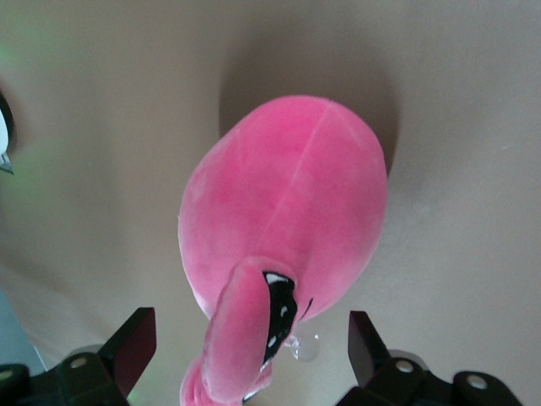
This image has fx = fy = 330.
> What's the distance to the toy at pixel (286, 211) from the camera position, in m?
Depth: 0.176 m.
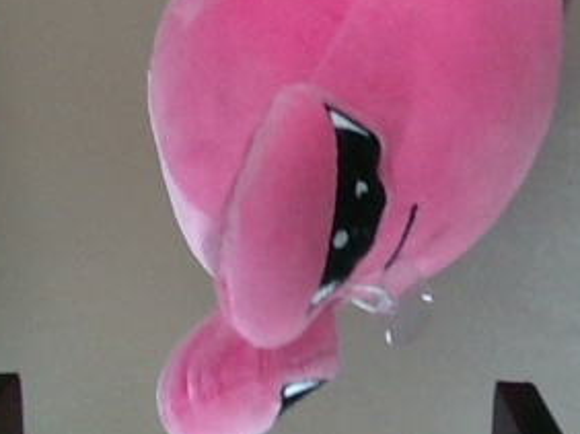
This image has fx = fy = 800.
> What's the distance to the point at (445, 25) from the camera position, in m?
Depth: 0.230 m.
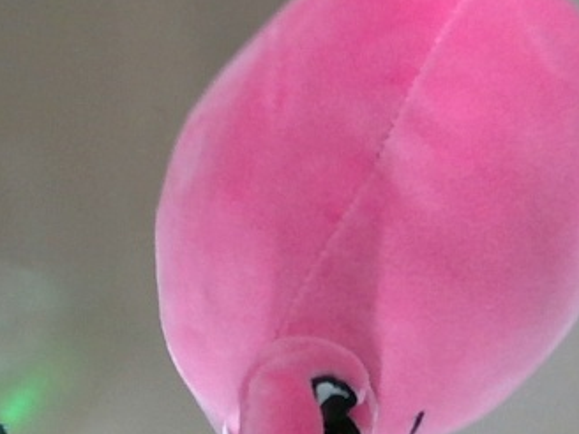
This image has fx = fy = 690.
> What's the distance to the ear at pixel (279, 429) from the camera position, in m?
Depth: 0.135 m.
